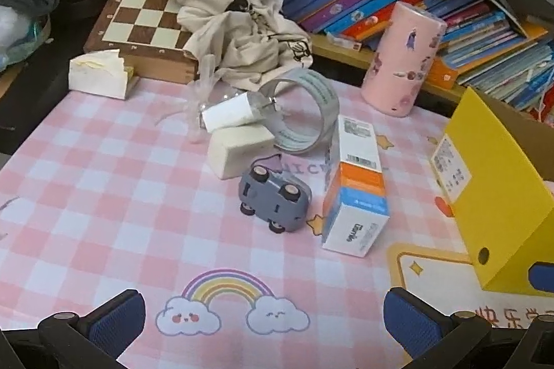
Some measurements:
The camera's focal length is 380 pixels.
1. Should a gripper that must stay clear of the pink tumbler near (402,57) avoid moving right from the cream block near (239,149), as seen by the camera?
yes
2. Which side of the pink tumbler near (402,57), left or right in the camera view, faces away from the grey toy car near (275,198)?
right
